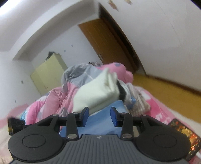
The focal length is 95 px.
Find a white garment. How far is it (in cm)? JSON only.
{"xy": [96, 92], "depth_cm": 35.4}
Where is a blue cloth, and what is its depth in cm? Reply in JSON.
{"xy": [100, 122], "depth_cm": 24.3}
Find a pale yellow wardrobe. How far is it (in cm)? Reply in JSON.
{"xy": [49, 72], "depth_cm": 216.4}
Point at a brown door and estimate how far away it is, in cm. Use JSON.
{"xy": [106, 41], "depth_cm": 228.2}
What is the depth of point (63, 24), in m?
2.209
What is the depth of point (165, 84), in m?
1.400
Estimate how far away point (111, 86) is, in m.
0.364
